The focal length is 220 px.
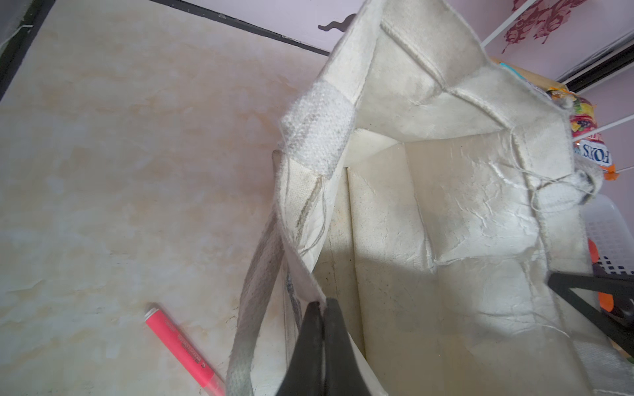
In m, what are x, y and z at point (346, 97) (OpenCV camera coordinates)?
(0.013, -0.043, 0.111)

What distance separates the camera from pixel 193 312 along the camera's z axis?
0.268m

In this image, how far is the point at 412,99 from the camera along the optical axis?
0.542 feet

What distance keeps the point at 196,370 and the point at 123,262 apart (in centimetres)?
14.4

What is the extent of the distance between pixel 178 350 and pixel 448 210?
335 millimetres

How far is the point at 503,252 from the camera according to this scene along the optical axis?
0.730 ft

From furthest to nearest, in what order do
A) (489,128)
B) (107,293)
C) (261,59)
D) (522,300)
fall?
(261,59) → (107,293) → (522,300) → (489,128)

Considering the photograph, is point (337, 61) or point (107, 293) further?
point (107, 293)

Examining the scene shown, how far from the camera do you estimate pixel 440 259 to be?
26.7cm

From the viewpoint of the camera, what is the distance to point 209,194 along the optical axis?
31.7 centimetres

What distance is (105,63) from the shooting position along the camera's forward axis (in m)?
0.326

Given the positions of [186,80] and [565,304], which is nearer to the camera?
[565,304]

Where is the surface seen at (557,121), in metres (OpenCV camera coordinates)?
(0.176, -0.047, 0.163)

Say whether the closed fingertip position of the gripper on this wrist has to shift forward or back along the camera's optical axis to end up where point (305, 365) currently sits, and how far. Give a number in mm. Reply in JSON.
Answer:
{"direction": "back", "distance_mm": 32}

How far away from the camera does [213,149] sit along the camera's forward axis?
0.340 metres

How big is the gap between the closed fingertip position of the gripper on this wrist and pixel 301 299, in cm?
0.9

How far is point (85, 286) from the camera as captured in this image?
24.2cm

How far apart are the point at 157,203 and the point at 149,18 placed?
1.013 ft

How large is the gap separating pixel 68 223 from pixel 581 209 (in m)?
0.506

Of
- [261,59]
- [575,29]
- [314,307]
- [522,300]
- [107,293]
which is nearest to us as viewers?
[314,307]

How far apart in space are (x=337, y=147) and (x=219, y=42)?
0.425m

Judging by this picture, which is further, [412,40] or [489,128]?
[489,128]

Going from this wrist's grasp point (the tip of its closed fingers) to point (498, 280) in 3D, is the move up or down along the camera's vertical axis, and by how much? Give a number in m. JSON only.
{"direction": "down", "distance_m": 0.036}

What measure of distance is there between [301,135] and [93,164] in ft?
1.083

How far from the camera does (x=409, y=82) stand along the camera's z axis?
0.499ft

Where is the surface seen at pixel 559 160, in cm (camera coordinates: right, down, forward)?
(18.6, -2.1, 17.1)

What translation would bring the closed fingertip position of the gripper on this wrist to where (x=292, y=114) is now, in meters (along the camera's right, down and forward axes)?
(-0.012, -0.084, 0.011)
